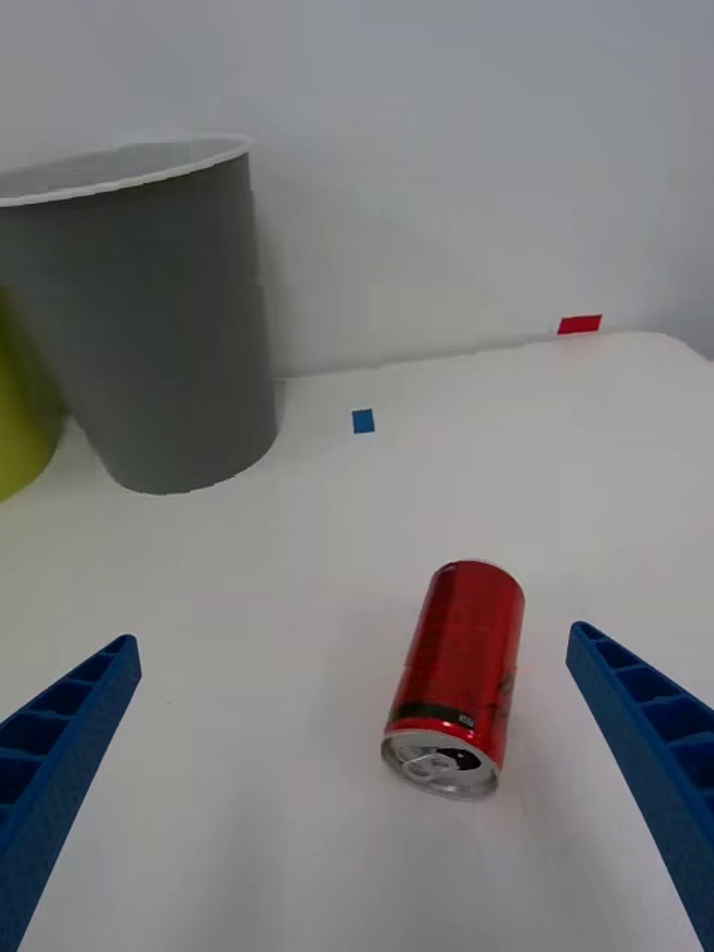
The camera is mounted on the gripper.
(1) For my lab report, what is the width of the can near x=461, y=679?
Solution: The can near x=461, y=679 has a width of 5.0 centimetres.
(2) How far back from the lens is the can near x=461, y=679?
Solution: The can near x=461, y=679 is at a depth of 25.4 centimetres.
